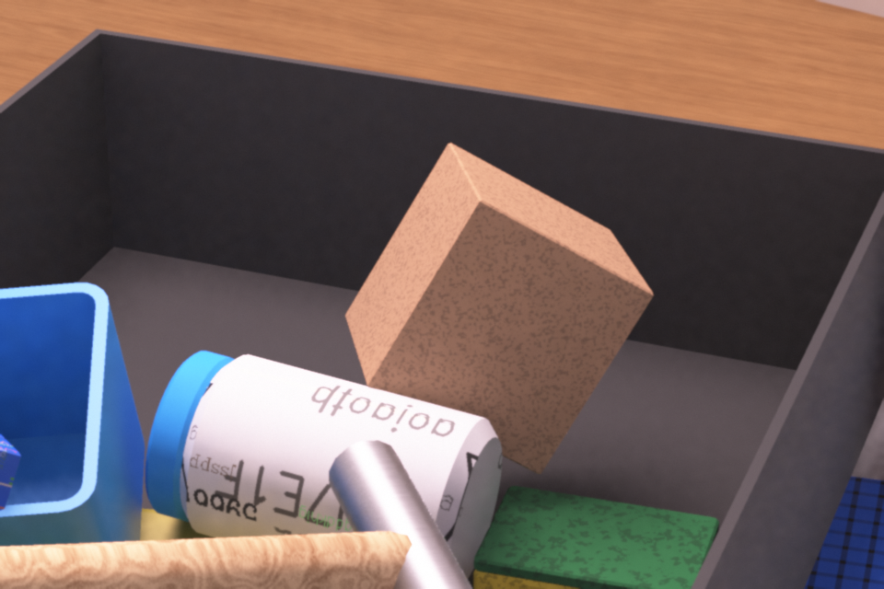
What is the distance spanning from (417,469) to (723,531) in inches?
5.67

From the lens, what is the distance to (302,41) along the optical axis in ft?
11.599

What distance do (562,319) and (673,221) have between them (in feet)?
0.617

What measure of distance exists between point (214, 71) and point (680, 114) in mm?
2150

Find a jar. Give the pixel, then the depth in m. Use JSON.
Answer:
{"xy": [285, 442], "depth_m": 0.972}

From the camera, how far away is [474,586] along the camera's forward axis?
3.288ft

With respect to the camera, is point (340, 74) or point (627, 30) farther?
point (627, 30)

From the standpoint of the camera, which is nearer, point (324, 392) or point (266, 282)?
point (324, 392)

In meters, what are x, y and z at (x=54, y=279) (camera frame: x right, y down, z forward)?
(-0.188, -0.007, 1.236)

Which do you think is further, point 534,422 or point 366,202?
point 366,202

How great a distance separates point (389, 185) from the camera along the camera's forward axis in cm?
121.9

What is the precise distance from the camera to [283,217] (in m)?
1.249

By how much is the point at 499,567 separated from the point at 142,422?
22.3 cm

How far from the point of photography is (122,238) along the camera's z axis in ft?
4.231

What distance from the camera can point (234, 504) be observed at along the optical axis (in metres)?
0.979

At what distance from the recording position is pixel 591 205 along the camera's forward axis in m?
1.186

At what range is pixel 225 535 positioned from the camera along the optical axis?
0.996 metres

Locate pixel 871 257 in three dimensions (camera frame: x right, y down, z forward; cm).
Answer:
(17.9, -1.5, 105.9)
